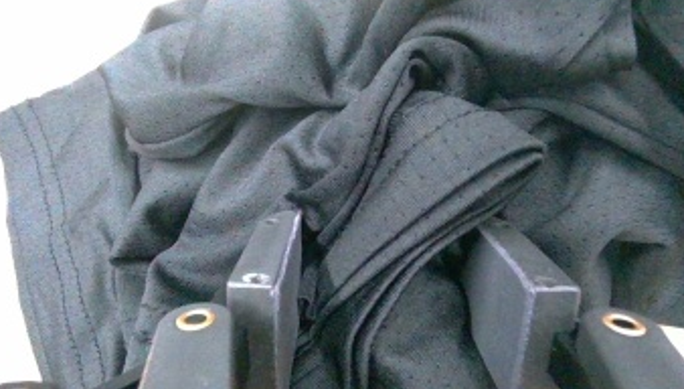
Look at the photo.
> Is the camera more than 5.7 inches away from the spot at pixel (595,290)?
no
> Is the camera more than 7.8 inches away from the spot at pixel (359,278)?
no
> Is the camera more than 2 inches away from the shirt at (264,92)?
yes
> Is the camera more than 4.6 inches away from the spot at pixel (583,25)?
no
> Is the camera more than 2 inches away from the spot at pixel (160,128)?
yes
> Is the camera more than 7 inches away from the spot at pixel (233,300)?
no
